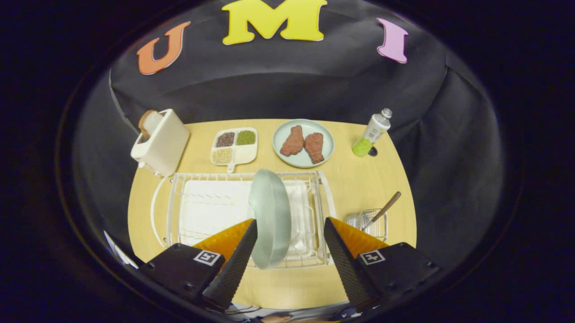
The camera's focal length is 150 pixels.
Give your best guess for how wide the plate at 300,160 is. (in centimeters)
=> 21.6 centimeters
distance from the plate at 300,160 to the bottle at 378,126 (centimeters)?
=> 26.8 centimeters
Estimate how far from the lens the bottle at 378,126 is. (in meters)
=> 0.337 meters
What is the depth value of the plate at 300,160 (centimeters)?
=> 45.5 centimeters
